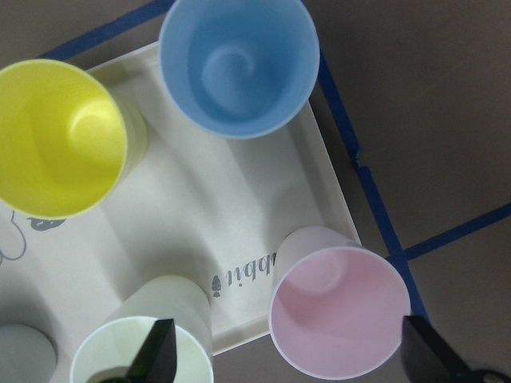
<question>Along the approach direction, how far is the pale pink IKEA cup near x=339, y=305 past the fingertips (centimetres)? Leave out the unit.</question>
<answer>10.3</answer>
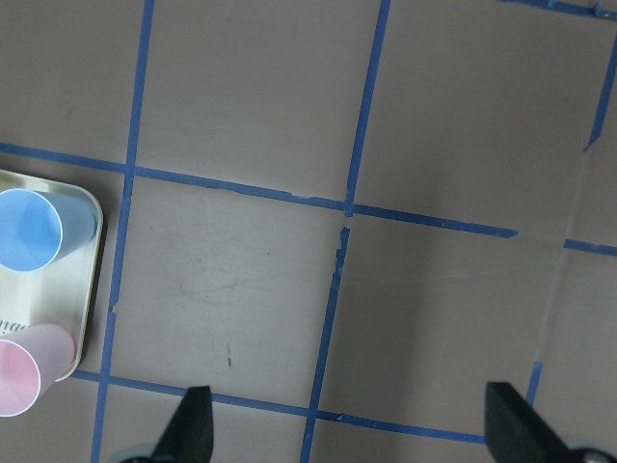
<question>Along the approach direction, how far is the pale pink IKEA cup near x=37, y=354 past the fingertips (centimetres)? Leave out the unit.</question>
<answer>26.6</answer>
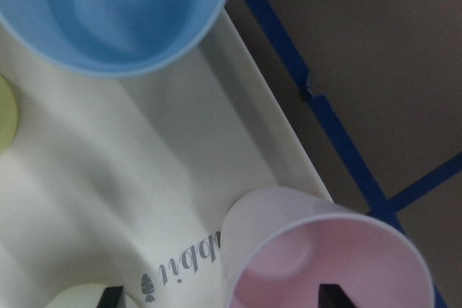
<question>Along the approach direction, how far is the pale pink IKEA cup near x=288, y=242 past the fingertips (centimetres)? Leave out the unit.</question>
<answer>6.6</answer>
